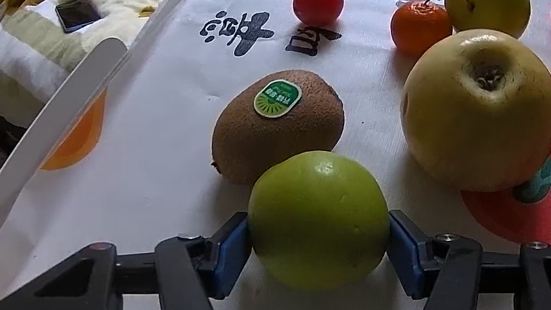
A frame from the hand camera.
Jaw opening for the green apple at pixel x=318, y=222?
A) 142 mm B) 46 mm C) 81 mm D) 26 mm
B)

